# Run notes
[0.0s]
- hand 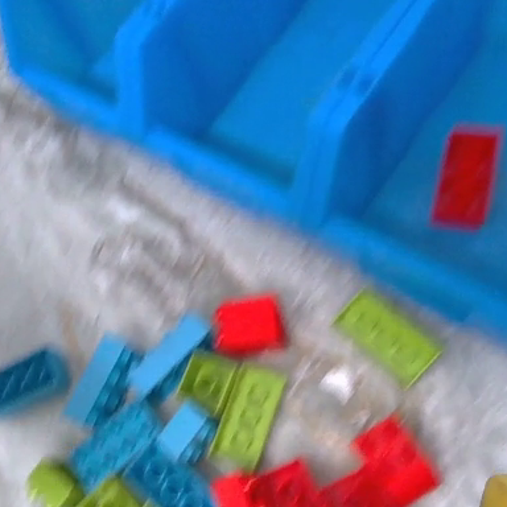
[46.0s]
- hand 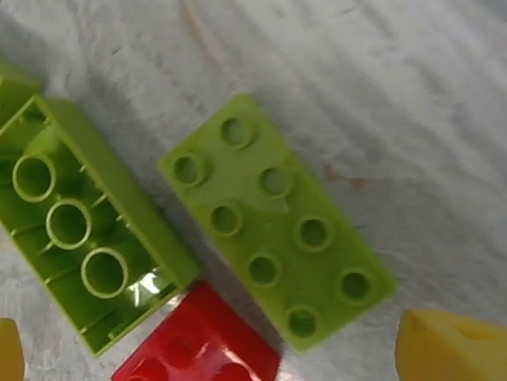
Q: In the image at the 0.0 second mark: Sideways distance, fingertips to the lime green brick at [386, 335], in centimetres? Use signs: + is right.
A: 10.6
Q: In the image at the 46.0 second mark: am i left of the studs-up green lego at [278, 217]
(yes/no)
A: yes
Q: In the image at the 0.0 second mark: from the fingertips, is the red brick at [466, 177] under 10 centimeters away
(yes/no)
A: no
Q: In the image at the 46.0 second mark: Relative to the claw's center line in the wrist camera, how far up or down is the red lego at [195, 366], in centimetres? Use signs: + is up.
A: -3.2
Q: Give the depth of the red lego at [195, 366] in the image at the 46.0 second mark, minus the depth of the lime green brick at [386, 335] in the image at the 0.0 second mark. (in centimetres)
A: -20.7
